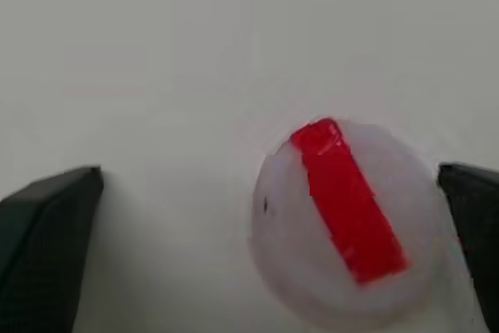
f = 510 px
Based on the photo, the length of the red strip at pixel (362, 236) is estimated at 3.1 cm.
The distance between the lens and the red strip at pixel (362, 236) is 8.5 cm.
